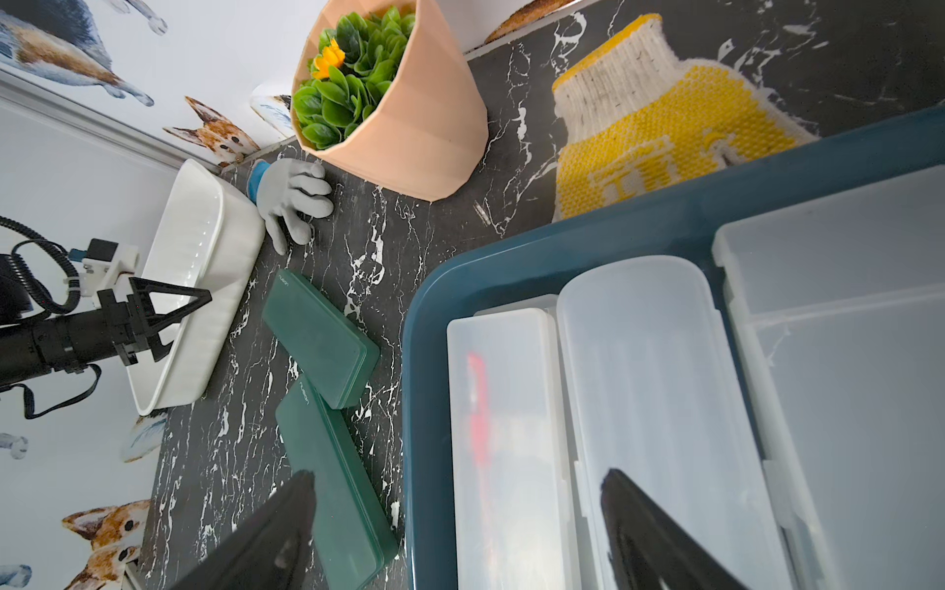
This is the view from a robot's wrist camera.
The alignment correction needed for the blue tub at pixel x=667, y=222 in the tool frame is 9.9 cm to the right and 4.8 cm up.
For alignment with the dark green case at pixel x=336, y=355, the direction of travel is left.
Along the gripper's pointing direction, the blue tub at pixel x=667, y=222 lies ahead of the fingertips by 9.6 cm.
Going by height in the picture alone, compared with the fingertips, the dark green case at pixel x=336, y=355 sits higher.
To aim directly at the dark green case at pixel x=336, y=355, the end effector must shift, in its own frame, down.
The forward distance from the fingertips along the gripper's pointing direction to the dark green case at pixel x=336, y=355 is 21.5 cm.
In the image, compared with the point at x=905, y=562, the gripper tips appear higher.
